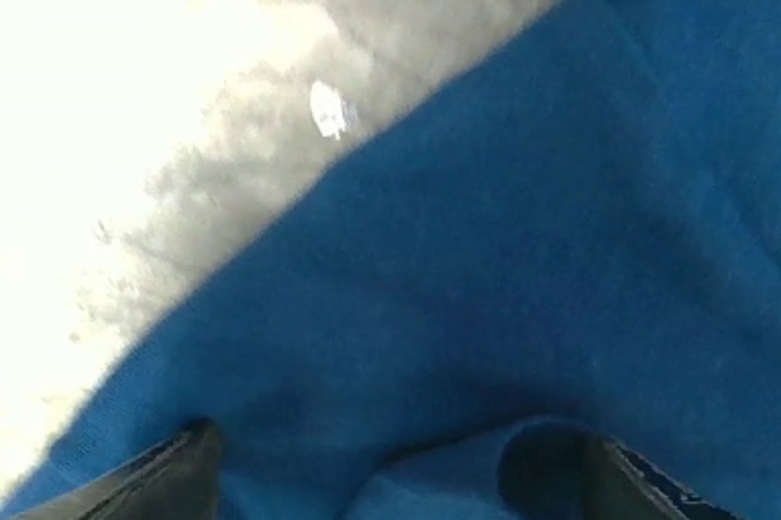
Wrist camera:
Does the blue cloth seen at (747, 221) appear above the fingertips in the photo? yes
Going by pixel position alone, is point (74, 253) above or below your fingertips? above
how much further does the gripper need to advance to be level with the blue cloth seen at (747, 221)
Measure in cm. 1.9
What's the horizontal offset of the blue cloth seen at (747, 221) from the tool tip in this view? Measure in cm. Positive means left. -5.8
